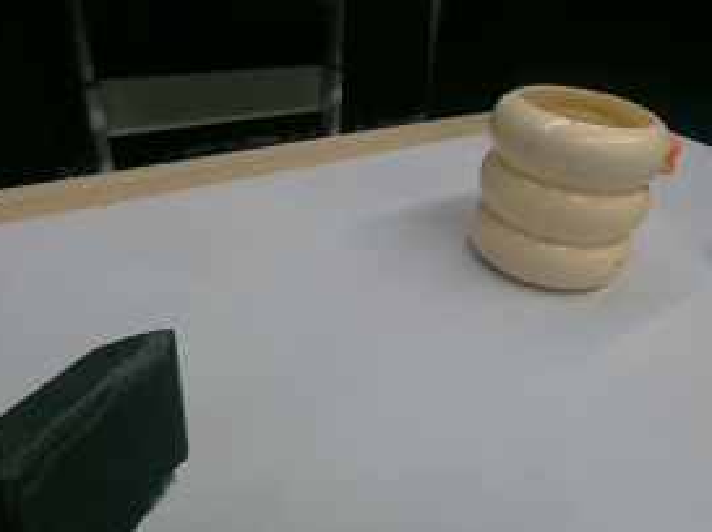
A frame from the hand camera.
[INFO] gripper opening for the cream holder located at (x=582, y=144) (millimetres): 96
